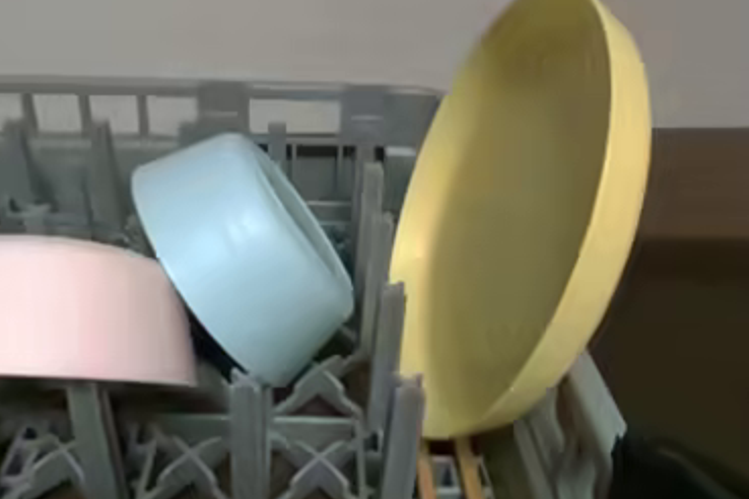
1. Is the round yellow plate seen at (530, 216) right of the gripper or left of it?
Right
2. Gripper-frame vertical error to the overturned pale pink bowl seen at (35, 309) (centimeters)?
Down: 4.2 centimeters
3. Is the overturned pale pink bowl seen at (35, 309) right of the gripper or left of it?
Left
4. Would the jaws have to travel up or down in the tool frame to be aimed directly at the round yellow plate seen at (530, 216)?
Down
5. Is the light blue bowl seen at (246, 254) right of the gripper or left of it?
Left
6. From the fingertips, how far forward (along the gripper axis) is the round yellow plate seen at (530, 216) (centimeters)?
17.5 centimeters
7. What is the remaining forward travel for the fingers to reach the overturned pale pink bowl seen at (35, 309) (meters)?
0.108 meters
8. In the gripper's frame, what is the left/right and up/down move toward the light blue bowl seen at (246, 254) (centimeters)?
Left: 1.7 centimeters, down: 4.3 centimeters
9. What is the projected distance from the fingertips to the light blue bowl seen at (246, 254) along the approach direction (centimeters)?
14.7 centimeters
